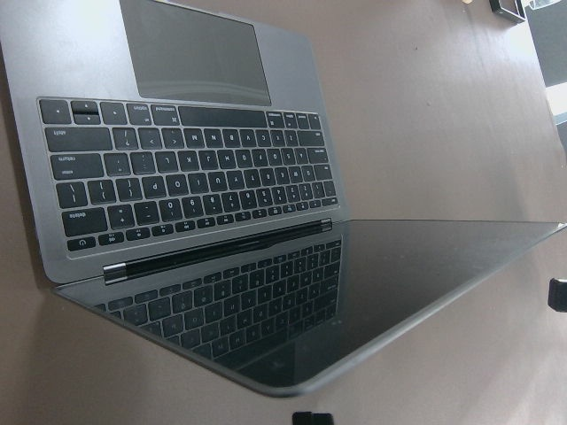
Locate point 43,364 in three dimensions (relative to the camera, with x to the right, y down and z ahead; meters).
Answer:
(-0.145, 0.090, 0.248)

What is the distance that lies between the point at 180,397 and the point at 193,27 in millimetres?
303

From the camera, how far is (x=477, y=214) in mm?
714

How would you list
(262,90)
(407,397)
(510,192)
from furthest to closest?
(510,192) → (407,397) → (262,90)

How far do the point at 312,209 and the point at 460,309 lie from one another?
335 millimetres

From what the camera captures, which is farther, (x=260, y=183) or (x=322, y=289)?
(x=260, y=183)

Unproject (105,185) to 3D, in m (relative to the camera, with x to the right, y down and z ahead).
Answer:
(-0.122, -0.020, 0.283)

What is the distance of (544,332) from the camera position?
2.734ft

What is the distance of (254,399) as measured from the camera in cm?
34.4

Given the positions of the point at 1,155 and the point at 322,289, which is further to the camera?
the point at 1,155

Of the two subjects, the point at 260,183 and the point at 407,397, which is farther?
the point at 407,397

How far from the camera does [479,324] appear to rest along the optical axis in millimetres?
644

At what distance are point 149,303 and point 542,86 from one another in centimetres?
134.2

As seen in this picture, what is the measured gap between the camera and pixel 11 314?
241 millimetres

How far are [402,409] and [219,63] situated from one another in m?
0.42

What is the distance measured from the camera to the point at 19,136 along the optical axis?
0.832ft

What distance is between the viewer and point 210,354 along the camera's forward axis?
0.435 feet

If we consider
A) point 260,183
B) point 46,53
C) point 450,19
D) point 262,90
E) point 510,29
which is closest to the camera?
point 46,53

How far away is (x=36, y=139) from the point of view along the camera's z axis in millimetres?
260

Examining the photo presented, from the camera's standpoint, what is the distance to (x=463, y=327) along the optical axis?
24.00 inches

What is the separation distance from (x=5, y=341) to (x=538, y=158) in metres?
1.14

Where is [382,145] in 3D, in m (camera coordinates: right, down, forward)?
(0.130, -0.092, 0.547)

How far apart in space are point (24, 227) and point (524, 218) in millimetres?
910
